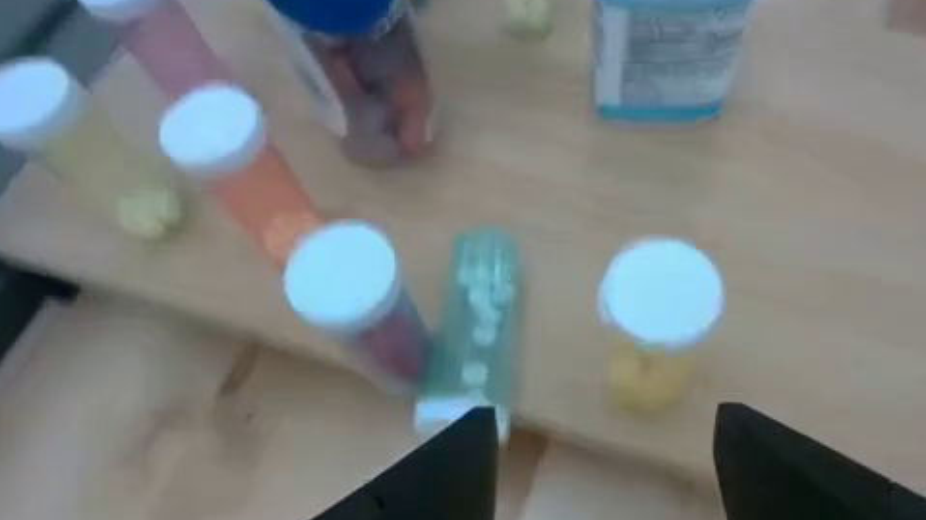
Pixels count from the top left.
Q1. If the bigger white bottle at (671,12) were pushed straight toward the small green-tinted bottle at (470,375), which way would it move from the camera's view, left or right?
A1. left

Q2. If I tell a helper to swap the bigger white bottle at (671,12) with the small green-tinted bottle at (470,375), in which direction would they carry the bigger white bottle at (671,12) across the image, right or left?
A2. left

